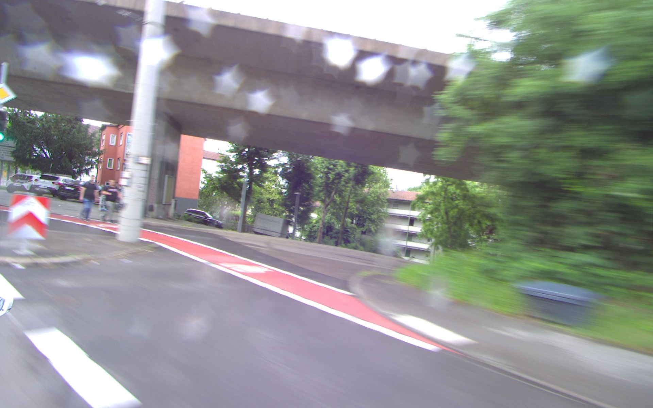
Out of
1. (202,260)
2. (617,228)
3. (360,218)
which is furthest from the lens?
(360,218)

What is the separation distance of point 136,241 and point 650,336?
11712 millimetres

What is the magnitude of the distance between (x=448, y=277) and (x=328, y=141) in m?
16.7

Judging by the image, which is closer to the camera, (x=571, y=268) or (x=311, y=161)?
(x=571, y=268)

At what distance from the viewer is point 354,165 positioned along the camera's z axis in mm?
36910

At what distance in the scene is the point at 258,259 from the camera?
452 inches

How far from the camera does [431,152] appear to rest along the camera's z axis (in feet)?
77.9

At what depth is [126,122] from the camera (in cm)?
2530

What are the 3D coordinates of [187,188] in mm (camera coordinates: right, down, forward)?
(-17532, -2964, 41934)

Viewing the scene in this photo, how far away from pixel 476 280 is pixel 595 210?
9.46 ft

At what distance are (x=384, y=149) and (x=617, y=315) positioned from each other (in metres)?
19.1

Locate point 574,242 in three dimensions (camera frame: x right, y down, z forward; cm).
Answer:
(564, 64, 767)

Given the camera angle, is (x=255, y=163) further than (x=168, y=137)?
Yes

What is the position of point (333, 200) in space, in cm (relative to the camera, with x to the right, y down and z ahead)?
(73, -156, 4444)

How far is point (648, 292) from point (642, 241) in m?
1.03

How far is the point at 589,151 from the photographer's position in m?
7.63

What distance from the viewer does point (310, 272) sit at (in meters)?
10.5

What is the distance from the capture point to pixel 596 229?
7.46 metres

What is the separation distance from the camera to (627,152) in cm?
666

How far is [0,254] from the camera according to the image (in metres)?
5.37

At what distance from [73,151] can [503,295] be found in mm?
39581

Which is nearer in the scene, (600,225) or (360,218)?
(600,225)

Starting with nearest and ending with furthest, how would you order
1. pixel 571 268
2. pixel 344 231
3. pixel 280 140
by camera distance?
1. pixel 571 268
2. pixel 280 140
3. pixel 344 231
